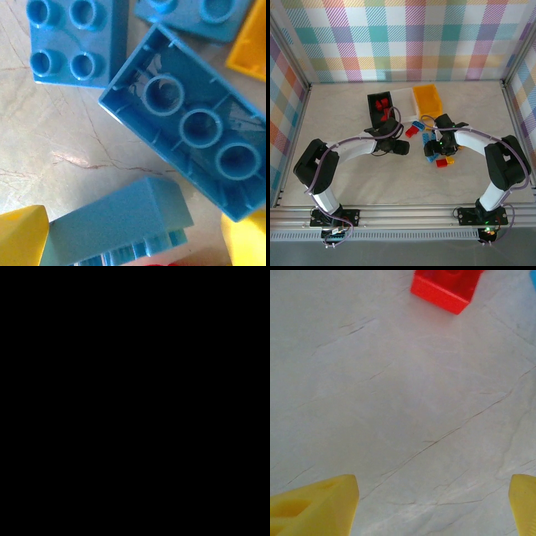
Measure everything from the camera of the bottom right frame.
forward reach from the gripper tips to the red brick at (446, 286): 5.6 centimeters
